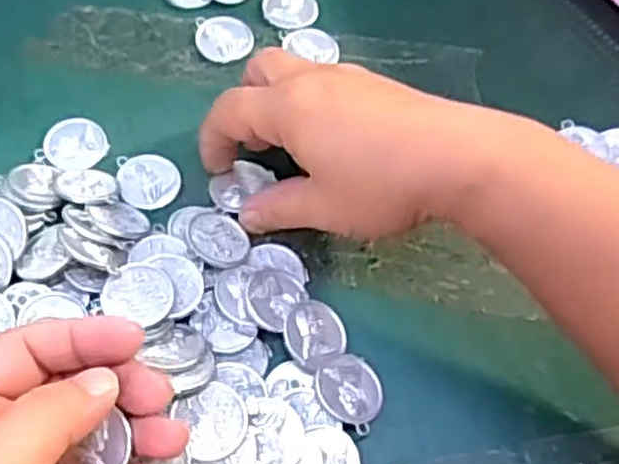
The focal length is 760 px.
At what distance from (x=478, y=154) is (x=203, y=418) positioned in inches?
5.49

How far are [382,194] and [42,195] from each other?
150 millimetres

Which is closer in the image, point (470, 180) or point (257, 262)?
point (470, 180)

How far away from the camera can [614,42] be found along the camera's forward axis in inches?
16.91

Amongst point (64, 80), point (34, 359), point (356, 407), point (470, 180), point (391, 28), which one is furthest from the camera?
point (391, 28)

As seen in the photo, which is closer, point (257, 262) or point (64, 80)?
point (257, 262)

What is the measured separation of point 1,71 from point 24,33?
2.6cm

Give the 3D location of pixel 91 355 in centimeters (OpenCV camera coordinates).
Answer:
(-7.3, 4.1, 24.6)

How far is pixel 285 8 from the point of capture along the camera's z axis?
413mm

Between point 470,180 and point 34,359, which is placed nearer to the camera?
point 34,359

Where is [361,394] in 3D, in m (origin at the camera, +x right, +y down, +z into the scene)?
(0.021, 0.067, 0.313)

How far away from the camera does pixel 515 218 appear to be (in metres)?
0.268

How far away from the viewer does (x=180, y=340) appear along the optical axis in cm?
30.2

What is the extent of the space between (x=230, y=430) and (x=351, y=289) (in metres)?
0.088

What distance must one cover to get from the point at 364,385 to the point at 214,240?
8.9cm

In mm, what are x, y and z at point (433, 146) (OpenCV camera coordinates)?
(43, -30, 276)

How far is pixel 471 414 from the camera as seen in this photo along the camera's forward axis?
322 mm

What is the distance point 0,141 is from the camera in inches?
13.82

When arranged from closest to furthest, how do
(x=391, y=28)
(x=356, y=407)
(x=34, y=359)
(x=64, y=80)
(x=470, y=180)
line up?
(x=34, y=359) → (x=470, y=180) → (x=356, y=407) → (x=64, y=80) → (x=391, y=28)

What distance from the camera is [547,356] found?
341mm

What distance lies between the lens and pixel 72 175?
0.342 metres

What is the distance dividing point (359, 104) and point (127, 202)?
11.9cm

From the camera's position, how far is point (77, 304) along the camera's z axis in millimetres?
308
